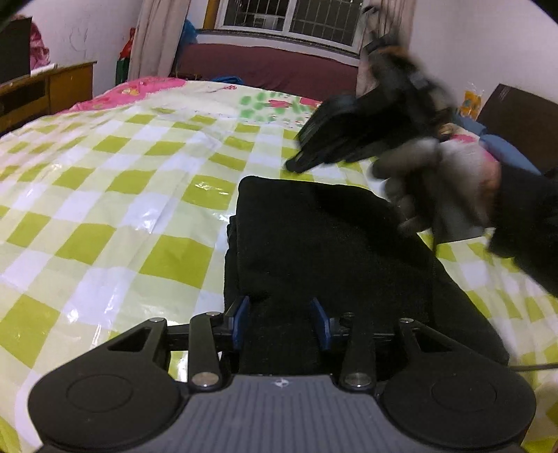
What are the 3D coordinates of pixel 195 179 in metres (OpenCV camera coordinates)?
(-0.111, -0.080, 0.320)

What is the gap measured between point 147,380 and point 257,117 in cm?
70.5

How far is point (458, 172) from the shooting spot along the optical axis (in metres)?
0.151

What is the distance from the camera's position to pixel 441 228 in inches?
7.19

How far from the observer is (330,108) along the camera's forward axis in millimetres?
180

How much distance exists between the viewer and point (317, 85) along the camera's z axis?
1876 mm

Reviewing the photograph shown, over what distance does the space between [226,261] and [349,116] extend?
157 mm

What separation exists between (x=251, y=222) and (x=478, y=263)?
0.363m

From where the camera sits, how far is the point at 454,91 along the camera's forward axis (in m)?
1.739

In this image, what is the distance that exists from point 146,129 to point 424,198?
470 mm

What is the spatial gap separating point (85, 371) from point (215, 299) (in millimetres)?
144

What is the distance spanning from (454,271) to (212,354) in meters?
0.344

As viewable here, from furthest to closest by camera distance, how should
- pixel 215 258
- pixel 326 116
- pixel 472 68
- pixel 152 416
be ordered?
pixel 472 68
pixel 215 258
pixel 326 116
pixel 152 416

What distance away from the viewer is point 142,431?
0.041 metres

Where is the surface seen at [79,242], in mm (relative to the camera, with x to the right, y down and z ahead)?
(-198, 0, 200)

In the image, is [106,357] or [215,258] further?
[215,258]

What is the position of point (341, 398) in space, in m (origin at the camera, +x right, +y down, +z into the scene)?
(0.014, 0.037, 0.053)

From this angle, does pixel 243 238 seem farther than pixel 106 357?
Yes

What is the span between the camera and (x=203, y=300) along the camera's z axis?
0.622 ft

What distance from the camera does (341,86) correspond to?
1861mm

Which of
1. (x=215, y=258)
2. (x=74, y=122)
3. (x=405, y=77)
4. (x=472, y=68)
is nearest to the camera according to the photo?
(x=405, y=77)

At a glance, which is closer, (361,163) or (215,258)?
(215,258)

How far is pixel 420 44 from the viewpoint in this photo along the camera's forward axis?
1.619 metres
